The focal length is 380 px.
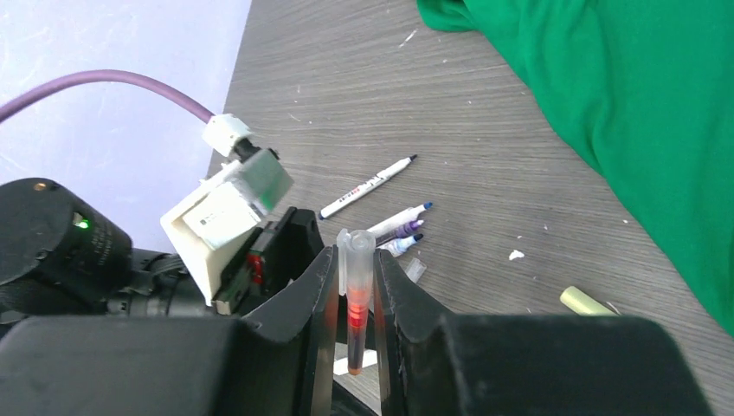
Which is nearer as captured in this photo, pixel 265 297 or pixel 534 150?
pixel 265 297

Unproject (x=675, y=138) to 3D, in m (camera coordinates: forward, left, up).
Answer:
(0.193, -0.164, 0.039)

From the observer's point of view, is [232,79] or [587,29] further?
[232,79]

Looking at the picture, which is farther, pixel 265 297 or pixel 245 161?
pixel 265 297

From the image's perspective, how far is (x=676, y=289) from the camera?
0.194 m

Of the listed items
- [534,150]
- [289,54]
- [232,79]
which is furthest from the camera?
[232,79]

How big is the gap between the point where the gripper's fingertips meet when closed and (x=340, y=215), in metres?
0.249

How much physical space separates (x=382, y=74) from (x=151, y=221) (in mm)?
522

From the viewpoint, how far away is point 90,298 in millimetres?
188

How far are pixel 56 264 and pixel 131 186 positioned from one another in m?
0.553

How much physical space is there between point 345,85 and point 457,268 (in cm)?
25.5

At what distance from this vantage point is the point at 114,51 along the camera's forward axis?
59.7cm

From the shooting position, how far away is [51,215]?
16.7 centimetres

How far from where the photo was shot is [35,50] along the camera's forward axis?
0.537 m

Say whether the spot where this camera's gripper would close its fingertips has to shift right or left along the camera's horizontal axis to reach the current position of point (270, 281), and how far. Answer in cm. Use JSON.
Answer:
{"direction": "left", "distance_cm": 5.0}

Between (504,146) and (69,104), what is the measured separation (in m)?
0.641

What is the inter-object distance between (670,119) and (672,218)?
5.3 cm

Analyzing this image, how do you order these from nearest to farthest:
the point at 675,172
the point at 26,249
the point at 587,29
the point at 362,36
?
the point at 26,249
the point at 675,172
the point at 587,29
the point at 362,36

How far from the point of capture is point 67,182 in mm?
587

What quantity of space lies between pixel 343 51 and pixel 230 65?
37.4 cm

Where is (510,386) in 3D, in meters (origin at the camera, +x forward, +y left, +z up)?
(0.030, -0.012, -0.014)

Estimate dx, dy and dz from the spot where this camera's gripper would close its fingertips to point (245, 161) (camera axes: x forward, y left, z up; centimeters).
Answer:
(2.8, 5.2, 4.2)

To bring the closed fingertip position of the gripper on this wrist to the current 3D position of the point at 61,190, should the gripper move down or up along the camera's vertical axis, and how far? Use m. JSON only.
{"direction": "up", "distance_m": 0.028}

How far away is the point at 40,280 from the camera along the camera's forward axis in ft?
0.534

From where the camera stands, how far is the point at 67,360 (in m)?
0.031

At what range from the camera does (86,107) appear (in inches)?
23.07

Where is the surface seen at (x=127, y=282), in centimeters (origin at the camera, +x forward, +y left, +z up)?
(20.6, 13.0, -3.9)
